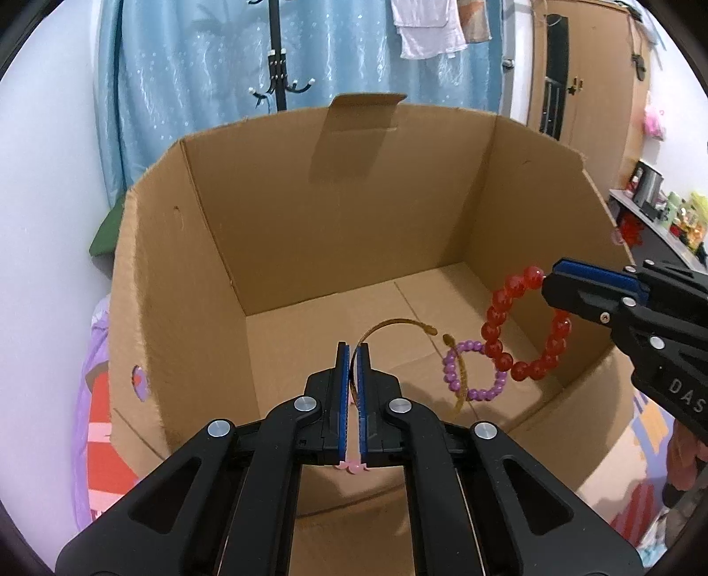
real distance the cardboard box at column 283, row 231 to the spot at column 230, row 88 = 37.6 inches
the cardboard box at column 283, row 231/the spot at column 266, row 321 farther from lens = the spot at column 266, row 321
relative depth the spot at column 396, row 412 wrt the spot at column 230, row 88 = -26.9 inches
